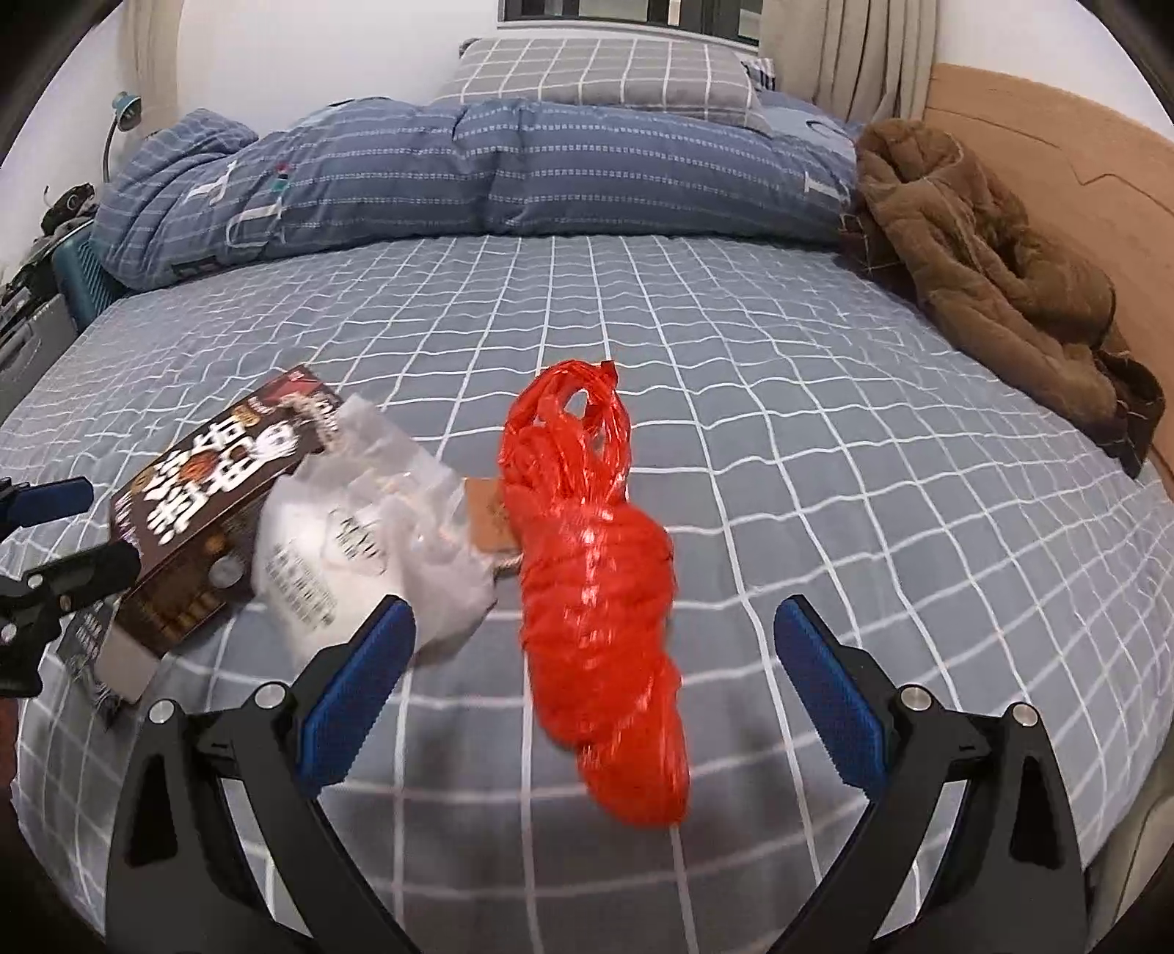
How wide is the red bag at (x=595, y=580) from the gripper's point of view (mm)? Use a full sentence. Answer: The real-world width of the red bag at (x=595, y=580) is close to 51 mm.
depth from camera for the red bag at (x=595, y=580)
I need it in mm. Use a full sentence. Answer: Looking through the camera, the red bag at (x=595, y=580) is about 134 mm away.
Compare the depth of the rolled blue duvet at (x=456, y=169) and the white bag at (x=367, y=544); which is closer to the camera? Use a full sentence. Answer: Of the rolled blue duvet and the white bag at (x=367, y=544), the one in front from the camera's view is the white bag.
